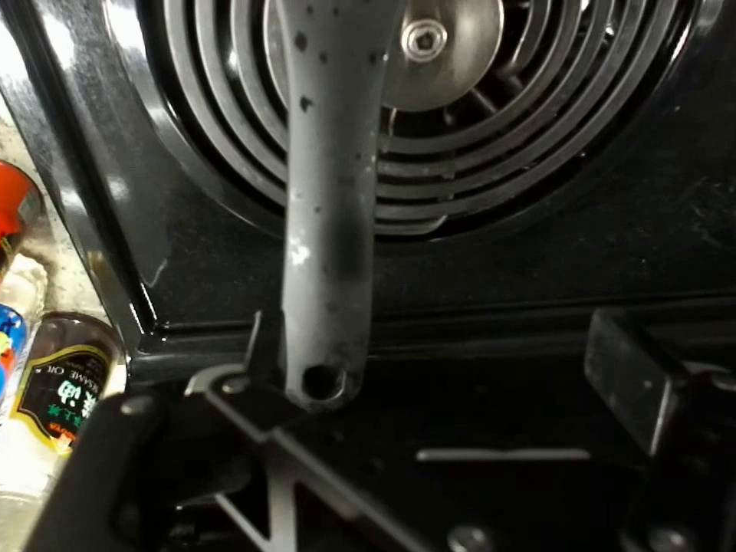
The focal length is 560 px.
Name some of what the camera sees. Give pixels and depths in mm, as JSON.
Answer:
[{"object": "round metal coil burner", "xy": [454, 69], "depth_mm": 217}]

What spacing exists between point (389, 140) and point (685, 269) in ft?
0.64

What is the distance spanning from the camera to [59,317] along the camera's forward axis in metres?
0.35

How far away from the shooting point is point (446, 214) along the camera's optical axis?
0.886 feet

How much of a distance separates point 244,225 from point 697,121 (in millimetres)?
213

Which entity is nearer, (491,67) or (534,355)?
(491,67)

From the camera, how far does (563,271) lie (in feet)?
1.04

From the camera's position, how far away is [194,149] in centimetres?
23.9

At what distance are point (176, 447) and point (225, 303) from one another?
20.9 cm

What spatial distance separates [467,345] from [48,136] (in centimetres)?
24.3

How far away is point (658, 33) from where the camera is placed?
0.22 m

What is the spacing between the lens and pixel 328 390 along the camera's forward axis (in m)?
0.17

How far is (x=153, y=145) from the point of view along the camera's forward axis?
241 millimetres

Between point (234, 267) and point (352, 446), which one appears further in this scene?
point (234, 267)

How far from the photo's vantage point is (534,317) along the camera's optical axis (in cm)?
33.7

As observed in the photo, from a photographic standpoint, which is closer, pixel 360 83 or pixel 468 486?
pixel 468 486

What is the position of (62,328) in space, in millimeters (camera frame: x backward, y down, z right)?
(-343, 33, -192)

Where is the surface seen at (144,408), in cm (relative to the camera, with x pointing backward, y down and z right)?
(-10.3, 2.5, -4.2)
